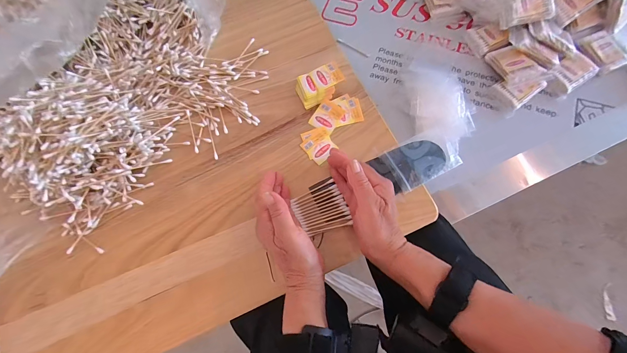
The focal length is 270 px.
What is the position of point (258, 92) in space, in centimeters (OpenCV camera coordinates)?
(-8.6, -13.2, 43.2)

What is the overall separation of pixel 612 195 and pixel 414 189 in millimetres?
954

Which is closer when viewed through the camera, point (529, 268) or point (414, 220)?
point (414, 220)

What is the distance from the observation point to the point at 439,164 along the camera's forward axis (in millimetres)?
388

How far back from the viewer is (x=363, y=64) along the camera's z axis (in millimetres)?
510

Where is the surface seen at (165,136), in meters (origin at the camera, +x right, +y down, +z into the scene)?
(-0.222, -0.059, 0.410)

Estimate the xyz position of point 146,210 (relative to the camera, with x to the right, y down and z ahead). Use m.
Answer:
(-0.232, 0.047, 0.381)

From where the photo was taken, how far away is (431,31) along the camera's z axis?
1.695 feet

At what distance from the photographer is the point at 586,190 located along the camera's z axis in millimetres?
894

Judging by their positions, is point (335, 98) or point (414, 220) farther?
point (335, 98)

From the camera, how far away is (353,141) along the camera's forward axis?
40.2cm

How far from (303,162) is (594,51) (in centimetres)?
53.9

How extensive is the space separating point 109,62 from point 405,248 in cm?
52.2

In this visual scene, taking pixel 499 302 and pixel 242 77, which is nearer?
pixel 499 302

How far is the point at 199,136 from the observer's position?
40.9 centimetres

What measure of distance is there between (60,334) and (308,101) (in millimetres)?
436

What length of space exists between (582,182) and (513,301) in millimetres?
966

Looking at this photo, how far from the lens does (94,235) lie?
372 millimetres

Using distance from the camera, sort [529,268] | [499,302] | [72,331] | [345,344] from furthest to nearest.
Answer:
[529,268], [72,331], [345,344], [499,302]

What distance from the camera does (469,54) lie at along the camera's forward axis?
493 mm

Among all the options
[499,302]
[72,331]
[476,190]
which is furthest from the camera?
[476,190]

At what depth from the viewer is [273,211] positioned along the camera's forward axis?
0.989ft

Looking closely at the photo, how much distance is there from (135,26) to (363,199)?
464 millimetres
